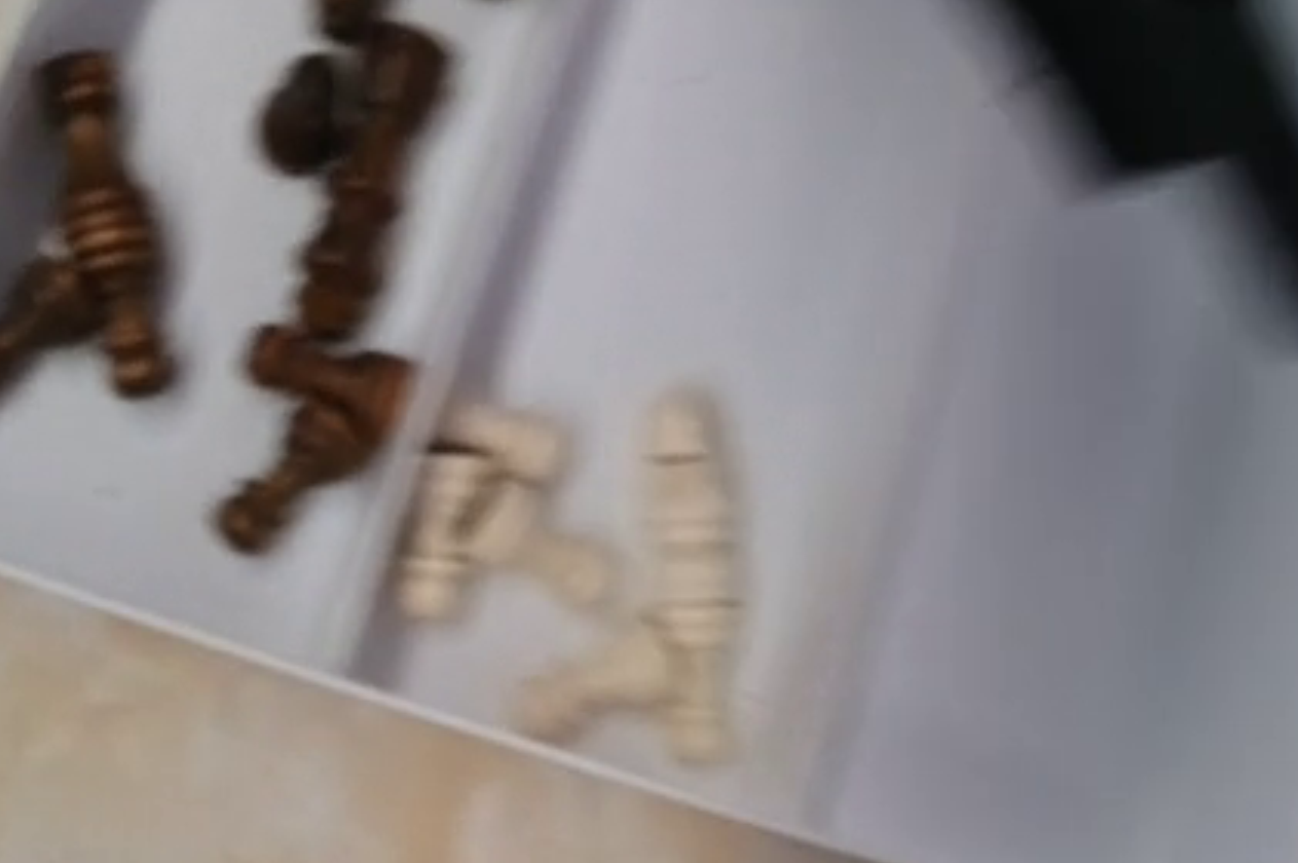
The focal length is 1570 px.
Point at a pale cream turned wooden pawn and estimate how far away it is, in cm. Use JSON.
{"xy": [685, 500], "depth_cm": 27.0}
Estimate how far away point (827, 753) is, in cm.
28.1
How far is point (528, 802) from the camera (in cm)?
26.8
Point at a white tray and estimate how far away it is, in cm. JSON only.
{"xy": [747, 158], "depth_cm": 29.2}
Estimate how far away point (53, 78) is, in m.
0.25
